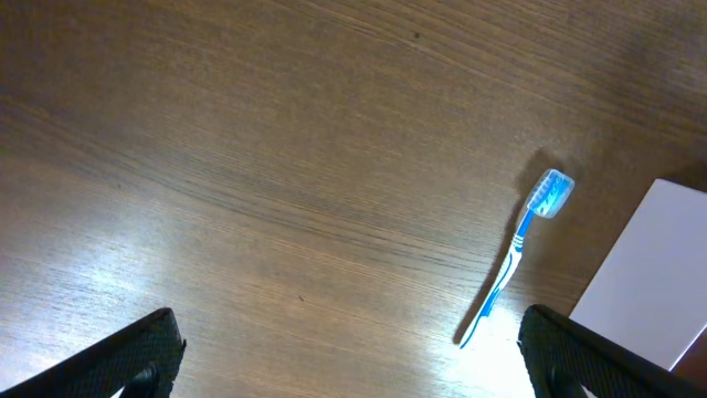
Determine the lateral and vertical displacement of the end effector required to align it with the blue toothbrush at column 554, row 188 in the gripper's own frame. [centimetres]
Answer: 15.5 centimetres to the right; 4.2 centimetres down.
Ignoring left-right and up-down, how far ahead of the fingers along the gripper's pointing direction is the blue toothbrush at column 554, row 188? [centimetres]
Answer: 18.2 centimetres.
